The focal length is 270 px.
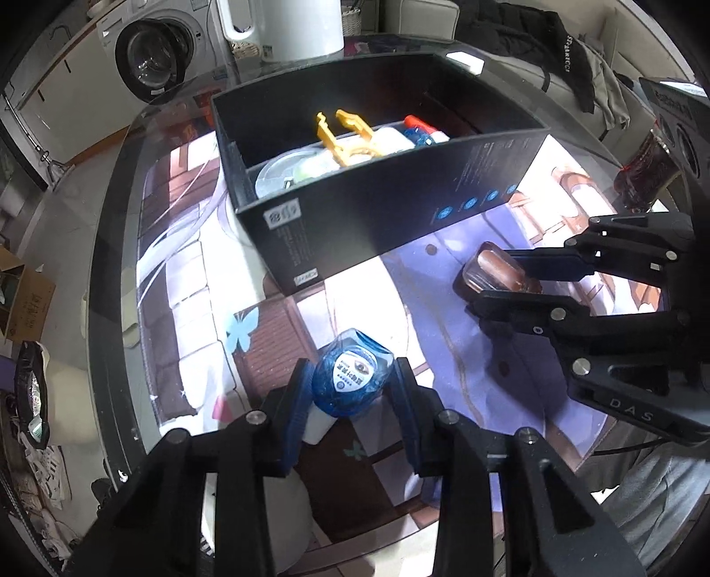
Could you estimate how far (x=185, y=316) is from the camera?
14.2 cm

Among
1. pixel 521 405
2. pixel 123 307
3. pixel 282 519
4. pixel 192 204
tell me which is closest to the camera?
pixel 282 519

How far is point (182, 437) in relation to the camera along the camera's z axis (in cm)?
6.1

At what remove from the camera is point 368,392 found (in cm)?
10.8

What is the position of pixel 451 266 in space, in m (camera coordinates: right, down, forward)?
(0.058, -0.017, 0.153)

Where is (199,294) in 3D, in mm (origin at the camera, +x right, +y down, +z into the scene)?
(-94, 0, 147)

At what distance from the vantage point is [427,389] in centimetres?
9.5

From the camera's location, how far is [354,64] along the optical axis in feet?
0.46

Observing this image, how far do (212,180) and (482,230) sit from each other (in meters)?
0.20

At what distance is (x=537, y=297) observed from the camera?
0.338 feet

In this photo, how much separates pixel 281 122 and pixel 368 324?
0.498ft

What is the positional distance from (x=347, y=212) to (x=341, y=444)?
0.11 m

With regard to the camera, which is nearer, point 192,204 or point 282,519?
point 282,519

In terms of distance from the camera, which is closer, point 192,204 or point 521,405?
point 521,405

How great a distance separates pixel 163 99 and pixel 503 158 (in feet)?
4.32

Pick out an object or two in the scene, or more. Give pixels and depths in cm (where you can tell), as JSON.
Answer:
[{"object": "small blue bottle", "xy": [350, 377], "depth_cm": 10.8}, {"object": "red cap", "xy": [414, 123]}, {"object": "washing machine", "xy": [150, 53]}, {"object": "round glass table", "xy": [116, 248]}, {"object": "dark red glass", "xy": [643, 173]}, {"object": "black open box", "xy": [391, 213], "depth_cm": 12.1}]

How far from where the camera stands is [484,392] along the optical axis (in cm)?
12.5

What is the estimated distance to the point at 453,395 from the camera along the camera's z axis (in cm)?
12.5
